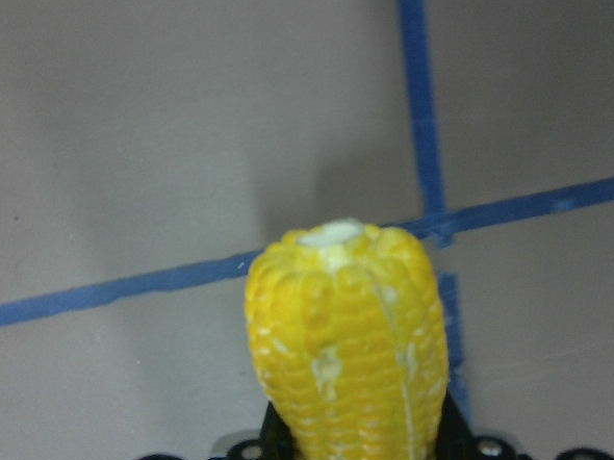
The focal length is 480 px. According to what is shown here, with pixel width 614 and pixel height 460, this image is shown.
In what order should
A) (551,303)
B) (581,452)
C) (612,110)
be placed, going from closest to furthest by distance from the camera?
1. (581,452)
2. (612,110)
3. (551,303)

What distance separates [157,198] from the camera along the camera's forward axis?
19.0cm

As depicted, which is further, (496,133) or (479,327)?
(479,327)

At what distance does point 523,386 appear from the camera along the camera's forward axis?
21.0 cm

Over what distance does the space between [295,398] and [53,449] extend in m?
0.166

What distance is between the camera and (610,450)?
0.716ft

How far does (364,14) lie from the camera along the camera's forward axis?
17.1cm

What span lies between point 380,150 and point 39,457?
0.206m

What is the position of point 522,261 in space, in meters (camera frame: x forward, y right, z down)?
(0.195, 0.088, 0.013)

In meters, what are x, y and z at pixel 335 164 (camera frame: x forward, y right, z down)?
(0.186, 0.011, -0.025)

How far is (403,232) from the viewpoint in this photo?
0.133m

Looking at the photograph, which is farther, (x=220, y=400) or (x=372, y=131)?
(x=220, y=400)

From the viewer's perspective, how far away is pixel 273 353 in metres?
0.115

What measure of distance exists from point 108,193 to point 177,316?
5.7 centimetres

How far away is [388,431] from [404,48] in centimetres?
12.9

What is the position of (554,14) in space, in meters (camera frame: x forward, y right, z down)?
(0.171, 0.088, -0.077)

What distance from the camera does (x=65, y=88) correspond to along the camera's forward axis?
0.180m

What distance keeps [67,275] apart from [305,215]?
100 mm

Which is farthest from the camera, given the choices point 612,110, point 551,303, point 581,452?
point 551,303

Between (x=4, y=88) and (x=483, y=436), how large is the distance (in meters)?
0.195

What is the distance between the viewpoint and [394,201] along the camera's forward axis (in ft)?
0.621

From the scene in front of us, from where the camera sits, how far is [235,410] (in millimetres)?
215

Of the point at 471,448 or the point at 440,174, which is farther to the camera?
the point at 440,174
